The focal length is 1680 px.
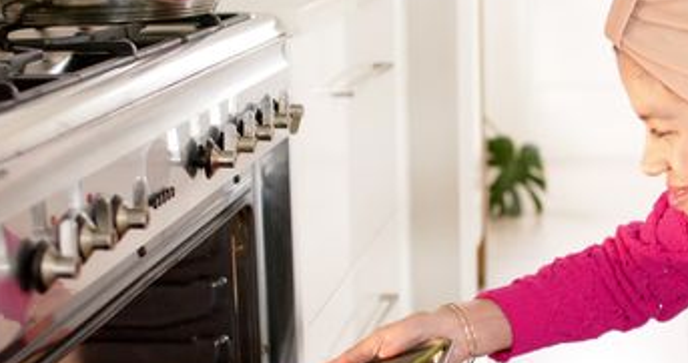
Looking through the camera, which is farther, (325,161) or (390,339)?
(325,161)

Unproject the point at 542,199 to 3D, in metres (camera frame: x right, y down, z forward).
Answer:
(0.65, 0.06, 5.43)

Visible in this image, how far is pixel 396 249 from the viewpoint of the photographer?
293cm

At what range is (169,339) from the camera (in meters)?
1.71

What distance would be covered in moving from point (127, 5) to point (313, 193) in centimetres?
45

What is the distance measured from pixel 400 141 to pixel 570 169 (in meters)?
2.91

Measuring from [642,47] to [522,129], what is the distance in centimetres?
434

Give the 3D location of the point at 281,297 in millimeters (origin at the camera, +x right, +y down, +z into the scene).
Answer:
(-72, 135, 1949)

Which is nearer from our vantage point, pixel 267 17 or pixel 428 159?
pixel 267 17

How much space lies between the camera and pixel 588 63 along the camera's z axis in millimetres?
5747

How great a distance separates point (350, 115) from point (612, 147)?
3498 mm

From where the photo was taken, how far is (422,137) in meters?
3.02

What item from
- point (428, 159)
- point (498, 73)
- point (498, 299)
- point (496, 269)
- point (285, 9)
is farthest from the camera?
point (498, 73)

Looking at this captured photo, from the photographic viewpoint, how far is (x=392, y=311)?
2902 millimetres

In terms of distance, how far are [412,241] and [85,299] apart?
180 centimetres

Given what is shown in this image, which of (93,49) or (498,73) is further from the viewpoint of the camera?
(498,73)

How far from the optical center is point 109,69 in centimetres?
146

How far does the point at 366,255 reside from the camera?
260cm

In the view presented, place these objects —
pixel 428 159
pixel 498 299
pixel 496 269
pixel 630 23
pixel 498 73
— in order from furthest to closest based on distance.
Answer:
pixel 498 73 → pixel 496 269 → pixel 428 159 → pixel 498 299 → pixel 630 23

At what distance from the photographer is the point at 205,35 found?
1.76m

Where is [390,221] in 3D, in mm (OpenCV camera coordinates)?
(79, 69, 2865)

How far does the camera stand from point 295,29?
6.78 ft

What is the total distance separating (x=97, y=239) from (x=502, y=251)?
3.54 m
